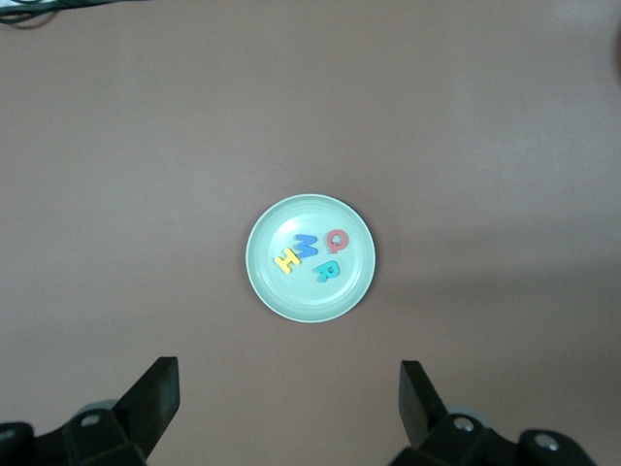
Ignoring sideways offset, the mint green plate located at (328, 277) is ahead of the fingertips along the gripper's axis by 17 inches.
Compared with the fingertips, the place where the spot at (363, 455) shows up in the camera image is lower.
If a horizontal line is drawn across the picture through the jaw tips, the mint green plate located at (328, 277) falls above it.
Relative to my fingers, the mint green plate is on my right.
